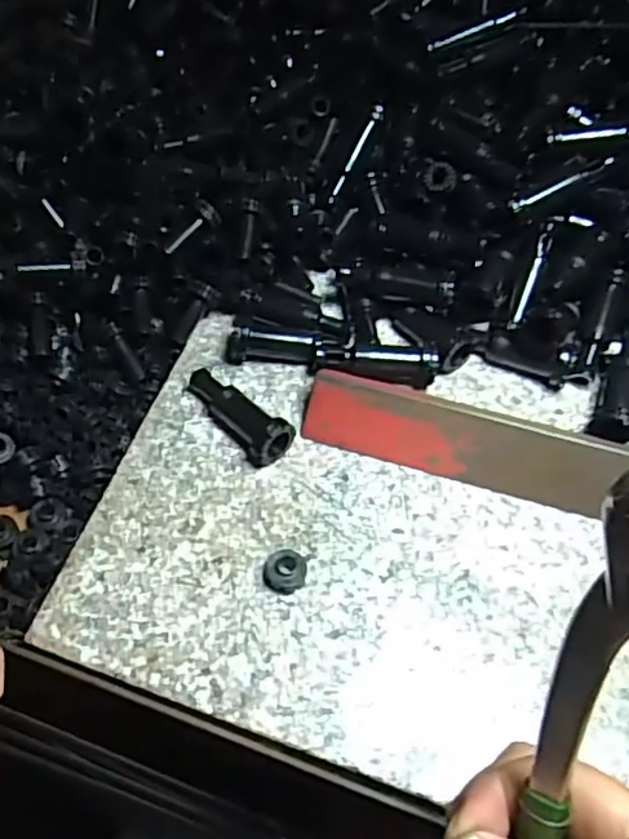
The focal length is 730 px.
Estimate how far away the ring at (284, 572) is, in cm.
34.1
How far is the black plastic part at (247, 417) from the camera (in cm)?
39.2
